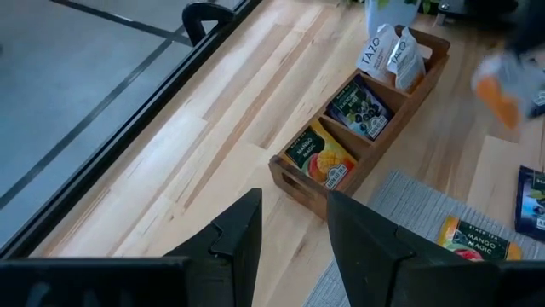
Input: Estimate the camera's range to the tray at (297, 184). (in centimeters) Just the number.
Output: 27.5
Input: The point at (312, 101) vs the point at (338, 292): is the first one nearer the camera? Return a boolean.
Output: False
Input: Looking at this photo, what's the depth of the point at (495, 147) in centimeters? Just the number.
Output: 30.7
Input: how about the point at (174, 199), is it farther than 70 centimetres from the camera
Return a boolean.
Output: False
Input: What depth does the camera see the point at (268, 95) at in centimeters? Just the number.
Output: 39.9
